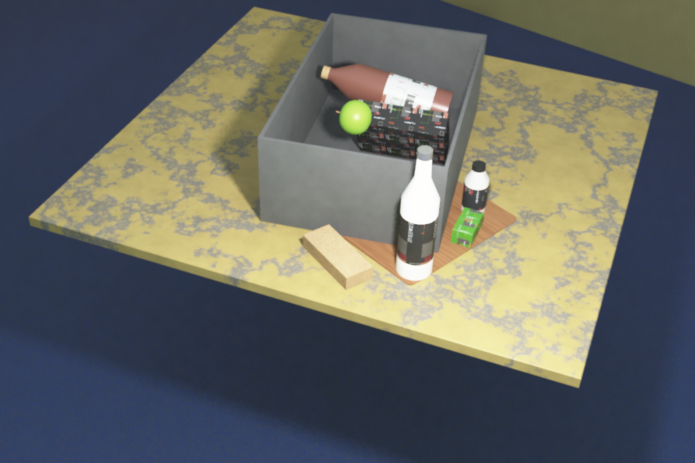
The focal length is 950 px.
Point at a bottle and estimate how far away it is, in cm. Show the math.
Position in the image: (418, 221)
Opposite edges: (401, 211), (437, 214)
Span in pixels = √((437 − 401)² + (214 − 211)²) = 36 px
Real span ≈ 7.3 cm
Distance = focal length × real span / span in pixels = 950 × 7.3 / 36 = 192.6 cm
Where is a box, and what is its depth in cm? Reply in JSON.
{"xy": [405, 132], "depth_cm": 216.8}
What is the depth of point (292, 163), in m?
1.987
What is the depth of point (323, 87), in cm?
245.5
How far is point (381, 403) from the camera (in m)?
2.798
